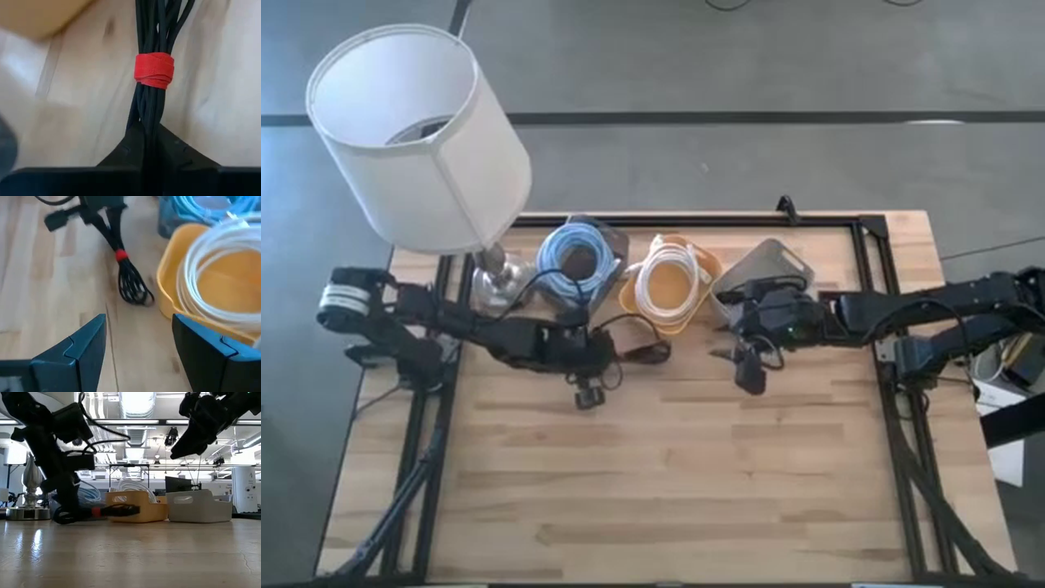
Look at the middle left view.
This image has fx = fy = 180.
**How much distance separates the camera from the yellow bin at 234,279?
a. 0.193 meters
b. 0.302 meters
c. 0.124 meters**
b

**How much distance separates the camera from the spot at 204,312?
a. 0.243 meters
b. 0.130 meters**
a

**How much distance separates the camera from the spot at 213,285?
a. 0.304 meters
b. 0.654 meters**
a

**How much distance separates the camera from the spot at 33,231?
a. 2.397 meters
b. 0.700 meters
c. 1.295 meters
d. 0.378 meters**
d

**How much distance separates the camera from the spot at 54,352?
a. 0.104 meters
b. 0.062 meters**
b

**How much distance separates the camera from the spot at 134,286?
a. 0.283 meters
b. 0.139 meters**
a

